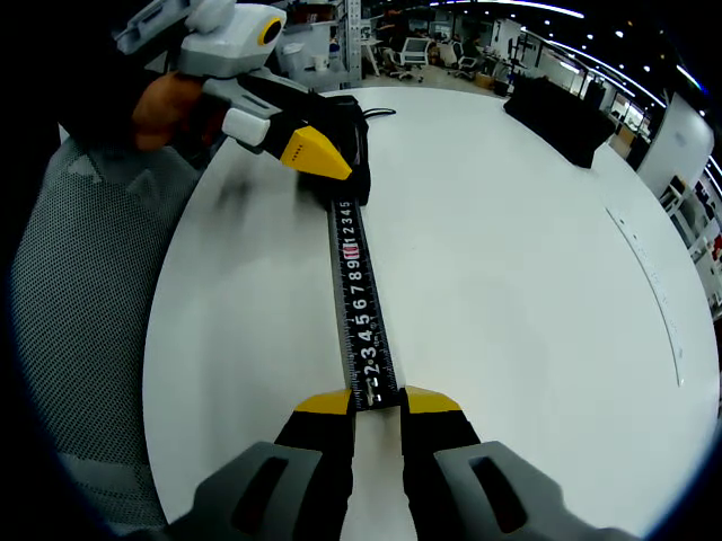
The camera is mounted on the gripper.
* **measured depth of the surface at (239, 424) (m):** 0.111
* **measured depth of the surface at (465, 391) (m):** 0.122
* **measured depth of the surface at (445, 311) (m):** 0.150
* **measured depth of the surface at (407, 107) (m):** 0.339
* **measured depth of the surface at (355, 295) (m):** 0.136
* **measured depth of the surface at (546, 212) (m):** 0.203
